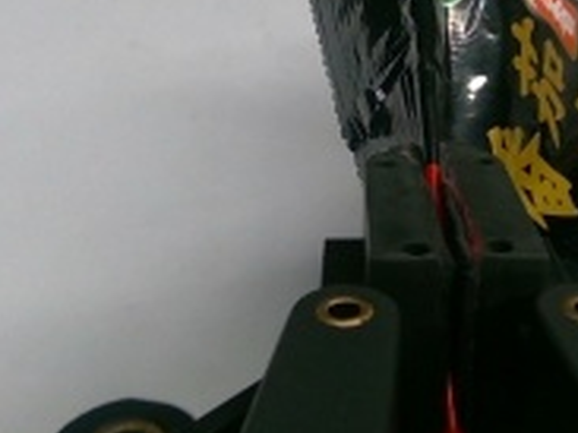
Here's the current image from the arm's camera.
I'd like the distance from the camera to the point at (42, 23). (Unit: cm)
23.7 cm.
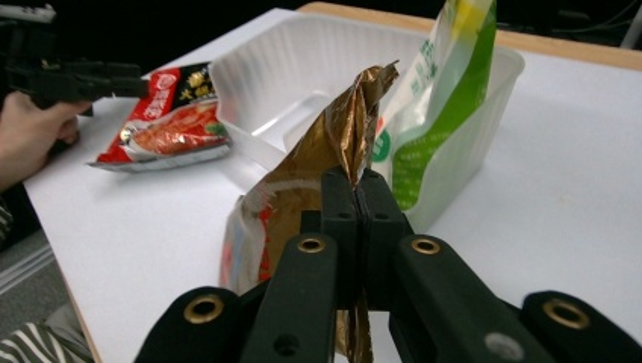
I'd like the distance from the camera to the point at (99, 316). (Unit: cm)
24.5 cm.
